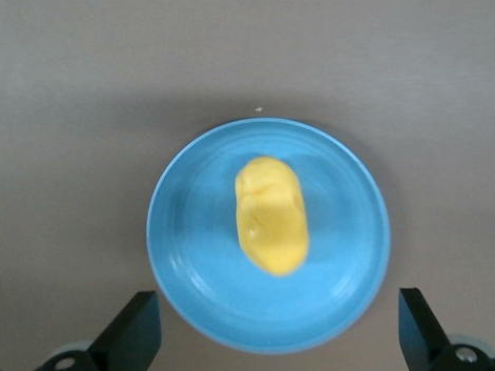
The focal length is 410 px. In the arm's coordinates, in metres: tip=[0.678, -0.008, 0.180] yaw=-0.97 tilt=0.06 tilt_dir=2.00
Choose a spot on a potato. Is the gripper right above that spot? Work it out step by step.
Potato: at (271, 215)
Going straight down, the gripper lands at: (301, 205)
Gap right in the image ≈ -0.022 m
Gap up in the image ≈ -0.006 m
Image right, in the arm's axes = (cos(yaw), sin(yaw)) = (cos(-0.97), sin(-0.97)) = (0.565, -0.825)
Image up, in the arm's axes = (-sin(yaw), cos(yaw)) = (0.825, 0.565)
Move = gap right * image right + gap up * image up = -0.022 * (0.565, -0.825) + (-0.006) * (0.825, 0.565) = (-0.017, 0.015) m
Target = tip + move = (0.678, -0.008) + (-0.017, 0.015) = (0.661, 0.007) m
Length of the move = sqrt((-0.017)^2 + 0.015^2) = 0.023 m
Lined up (within 0.02 m)? 0.023 >= 0.02, so no
